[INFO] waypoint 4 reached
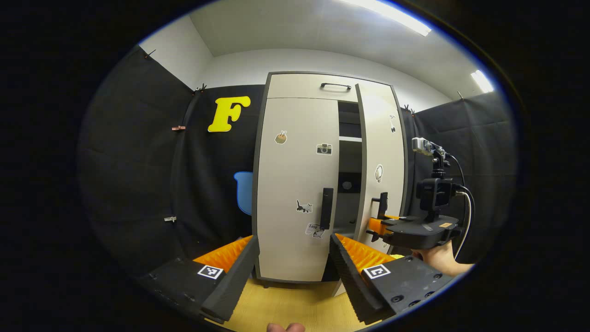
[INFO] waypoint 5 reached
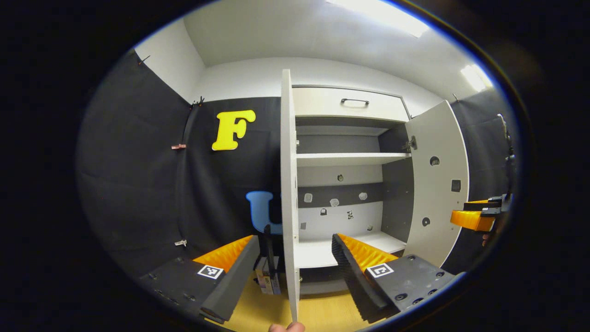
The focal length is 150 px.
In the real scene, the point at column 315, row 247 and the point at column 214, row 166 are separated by 17.0 cm, point to point.
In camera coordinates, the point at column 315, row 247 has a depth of 14.3 cm.
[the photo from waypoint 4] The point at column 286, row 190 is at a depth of 46.0 cm.
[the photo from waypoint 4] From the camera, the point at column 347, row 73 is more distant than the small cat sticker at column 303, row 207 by 55.3 cm.
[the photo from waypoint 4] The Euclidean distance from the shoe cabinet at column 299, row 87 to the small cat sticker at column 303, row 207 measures 48.0 cm.
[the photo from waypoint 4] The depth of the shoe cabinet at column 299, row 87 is 48.0 cm.
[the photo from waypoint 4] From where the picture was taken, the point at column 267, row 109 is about 47.4 cm away.
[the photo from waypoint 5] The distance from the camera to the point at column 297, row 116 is 10.5 cm.
